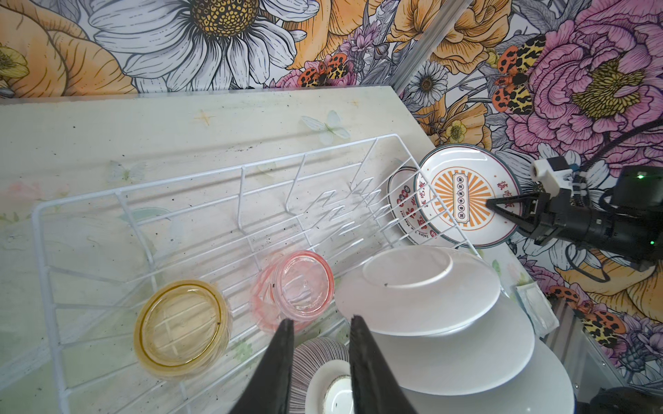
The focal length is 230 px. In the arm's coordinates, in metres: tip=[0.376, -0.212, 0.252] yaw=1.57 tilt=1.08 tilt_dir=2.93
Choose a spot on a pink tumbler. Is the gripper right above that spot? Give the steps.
Pink tumbler: pixel (293, 288)
Where the gripper would land: (245, 352)
Error right in the image ≈ 0.022 m
Error up in the image ≈ 0.046 m
Image right, in the arm's axes = (cos(yaw), sin(yaw)) = (cos(1.57), sin(1.57)) = (0.001, 1.000)
Image up, in the arm's axes = (-sin(yaw), cos(yaw)) = (-1.000, 0.001)
Move = error right × image right + error up × image up = 0.022 × (0.001, 1.000) + 0.046 × (-1.000, 0.001) = (-0.046, 0.022) m
Target = tip + move = (0.376, -0.212) + (-0.046, 0.022) = (0.330, -0.190) m
Length of the move = √((-0.046)² + 0.022²) = 0.051 m
Lined up (within 0.02 m)? 0.051 ≥ 0.02, so no
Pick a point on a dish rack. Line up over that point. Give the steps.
Dish rack: pixel (123, 240)
Where the gripper would land: (245, 352)
Error right in the image ≈ -0.161 m
Error up in the image ≈ 0.106 m
Image right, in the arm's axes = (cos(yaw), sin(yaw)) = (cos(1.57), sin(1.57)) = (0.001, 1.000)
Image up, in the arm's axes = (-sin(yaw), cos(yaw)) = (-1.000, 0.001)
Move = error right × image right + error up × image up = -0.161 × (0.001, 1.000) + 0.106 × (-1.000, 0.001) = (-0.106, -0.161) m
Target = tip + move = (0.376, -0.212) + (-0.106, -0.161) = (0.270, -0.373) m
Length of the move = √((-0.106)² + (-0.161)²) = 0.193 m
Already lined up (within 0.02 m)? 0.193 ≥ 0.02, so no
